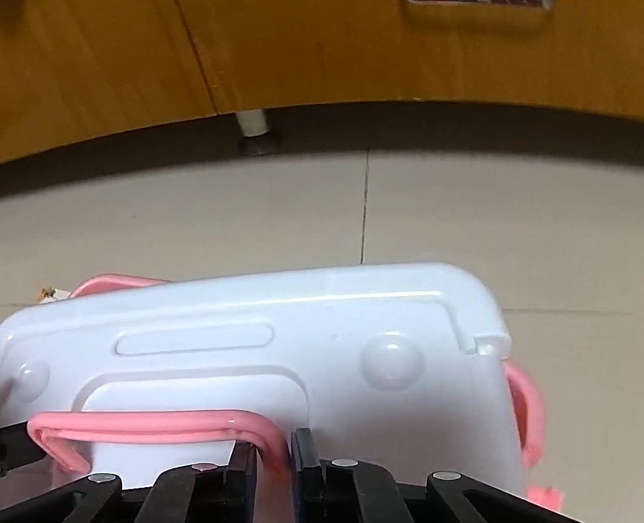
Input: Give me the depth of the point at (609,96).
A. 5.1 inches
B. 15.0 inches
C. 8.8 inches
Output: B. 15.0 inches
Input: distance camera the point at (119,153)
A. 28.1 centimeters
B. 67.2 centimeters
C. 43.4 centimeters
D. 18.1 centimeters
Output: B. 67.2 centimeters
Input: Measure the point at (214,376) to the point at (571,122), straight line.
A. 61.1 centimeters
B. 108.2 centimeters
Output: A. 61.1 centimeters
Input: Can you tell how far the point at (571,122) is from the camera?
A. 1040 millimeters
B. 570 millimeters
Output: B. 570 millimeters
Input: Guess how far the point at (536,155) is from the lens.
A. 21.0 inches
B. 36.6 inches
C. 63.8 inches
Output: A. 21.0 inches
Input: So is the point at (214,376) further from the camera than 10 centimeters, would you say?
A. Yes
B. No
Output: A. Yes
